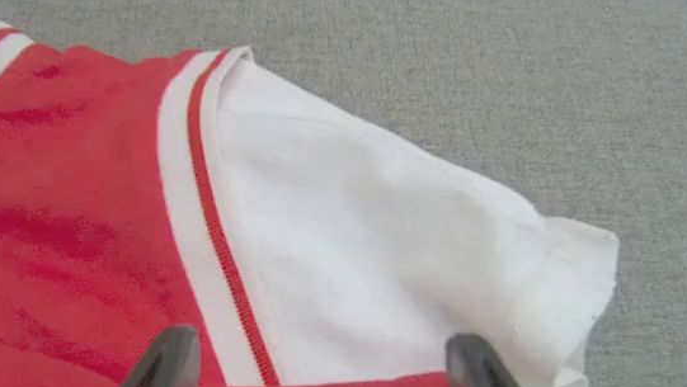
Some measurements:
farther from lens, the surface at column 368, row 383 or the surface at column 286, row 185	The surface at column 286, row 185
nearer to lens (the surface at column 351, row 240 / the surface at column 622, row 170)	The surface at column 351, row 240
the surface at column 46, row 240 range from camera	15.9 cm
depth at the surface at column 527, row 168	19.8 cm
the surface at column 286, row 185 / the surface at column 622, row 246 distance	9.8 cm
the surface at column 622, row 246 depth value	18.6 cm
